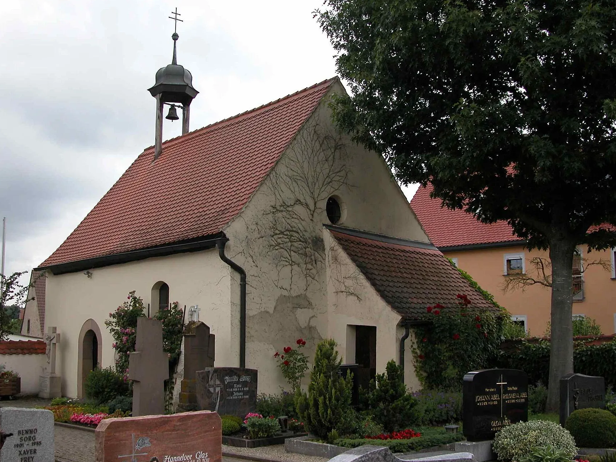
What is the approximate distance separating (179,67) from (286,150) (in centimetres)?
861

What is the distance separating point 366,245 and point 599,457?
9.08 meters

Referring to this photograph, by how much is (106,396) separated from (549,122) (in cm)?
1210

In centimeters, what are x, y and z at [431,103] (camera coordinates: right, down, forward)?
(278, -287, 1557)

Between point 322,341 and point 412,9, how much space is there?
7.15 metres

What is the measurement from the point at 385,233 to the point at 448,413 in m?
6.64

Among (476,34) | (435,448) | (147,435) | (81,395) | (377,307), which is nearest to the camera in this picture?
(147,435)

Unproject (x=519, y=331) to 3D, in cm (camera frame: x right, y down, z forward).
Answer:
(689, 328, 2282)

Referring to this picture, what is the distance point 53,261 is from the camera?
2257 centimetres

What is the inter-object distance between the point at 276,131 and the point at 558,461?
1155 centimetres

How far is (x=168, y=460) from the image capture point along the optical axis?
24.4 feet

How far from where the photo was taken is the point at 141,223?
2016cm

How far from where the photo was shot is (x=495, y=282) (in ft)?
97.5

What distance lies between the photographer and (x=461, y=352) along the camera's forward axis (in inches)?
679

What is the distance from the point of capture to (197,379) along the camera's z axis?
556 inches

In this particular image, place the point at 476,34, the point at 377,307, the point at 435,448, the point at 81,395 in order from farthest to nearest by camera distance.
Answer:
the point at 81,395 → the point at 377,307 → the point at 476,34 → the point at 435,448

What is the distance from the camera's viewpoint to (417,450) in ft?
36.7

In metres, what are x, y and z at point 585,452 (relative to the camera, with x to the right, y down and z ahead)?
(4.54, 3.63, 11.54)

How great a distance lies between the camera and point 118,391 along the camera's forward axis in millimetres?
17506

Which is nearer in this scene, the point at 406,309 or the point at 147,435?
the point at 147,435

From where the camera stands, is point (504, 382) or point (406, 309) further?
point (406, 309)

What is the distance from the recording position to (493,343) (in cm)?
1890

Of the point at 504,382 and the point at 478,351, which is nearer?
the point at 504,382
